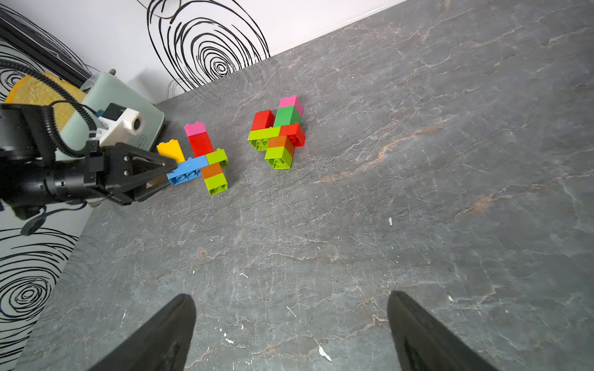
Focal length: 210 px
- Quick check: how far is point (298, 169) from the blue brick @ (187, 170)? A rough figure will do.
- 7 inches
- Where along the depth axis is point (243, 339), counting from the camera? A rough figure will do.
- 10 inches
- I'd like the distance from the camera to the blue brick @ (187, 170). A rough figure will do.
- 13 inches
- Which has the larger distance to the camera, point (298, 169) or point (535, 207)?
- point (298, 169)
